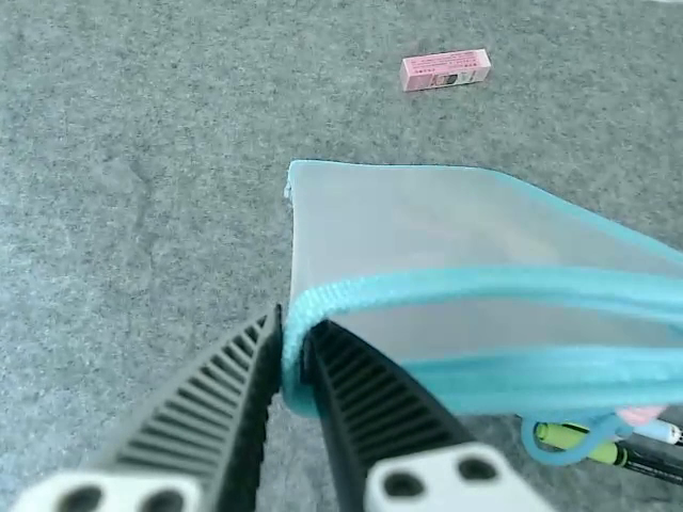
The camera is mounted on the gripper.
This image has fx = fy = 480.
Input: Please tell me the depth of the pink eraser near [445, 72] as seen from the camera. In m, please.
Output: Roughly 0.306 metres.
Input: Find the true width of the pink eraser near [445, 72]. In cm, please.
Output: Roughly 2.0 centimetres.
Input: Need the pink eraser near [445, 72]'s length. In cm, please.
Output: Roughly 5.7 centimetres.
